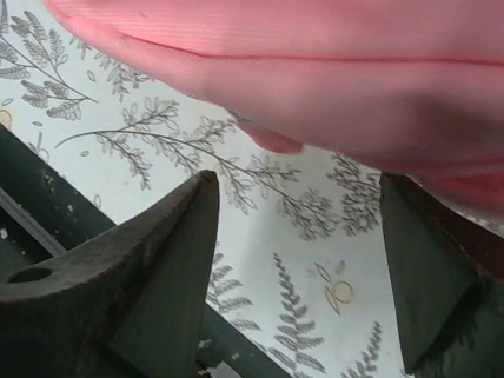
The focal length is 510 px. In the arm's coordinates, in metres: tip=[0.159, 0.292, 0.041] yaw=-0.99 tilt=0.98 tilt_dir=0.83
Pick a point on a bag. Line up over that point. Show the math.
Bag: at (409, 8)
Spot straight below the gripper: (333, 176)
Gap right in the image ≈ 0.040 m
Gap up in the image ≈ 0.035 m
Image right, in the arm's axes = (cos(yaw), sin(yaw)) = (cos(-0.99), sin(-0.99)) = (0.549, -0.836)
Image up, in the arm's axes = (-sin(yaw), cos(yaw)) = (0.836, 0.549)
Move = gap right × image right + gap up × image up = 0.040 × (0.549, -0.836) + 0.035 × (0.836, 0.549) = (0.051, -0.014) m
Target = tip + move = (0.159, 0.292) + (0.051, -0.014) = (0.210, 0.278) m
Length of the move = √(0.051² + (-0.014)²) = 0.053 m
Lined up before the move (within 0.02 m)? 0.053 ≥ 0.02, so no
